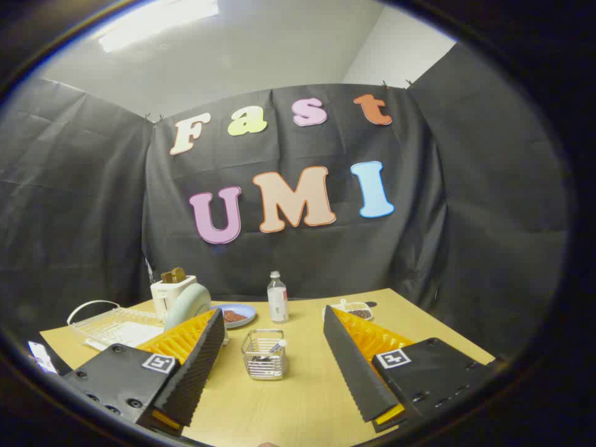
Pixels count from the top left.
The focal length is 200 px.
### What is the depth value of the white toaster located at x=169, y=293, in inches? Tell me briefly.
Measured from the camera, the white toaster located at x=169, y=293 is 20.2 in away.

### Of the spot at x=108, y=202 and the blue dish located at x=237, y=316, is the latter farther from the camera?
nope

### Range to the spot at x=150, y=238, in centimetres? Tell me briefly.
Along the camera's viewing axis, the spot at x=150, y=238 is 94.2 cm out.

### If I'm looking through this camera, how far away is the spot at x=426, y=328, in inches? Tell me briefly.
The spot at x=426, y=328 lies at roughly 15.6 in from the camera.

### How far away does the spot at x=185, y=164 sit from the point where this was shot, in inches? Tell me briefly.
Seen from the camera, the spot at x=185, y=164 lies at a depth of 39.8 in.

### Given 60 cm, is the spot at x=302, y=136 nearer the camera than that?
nope

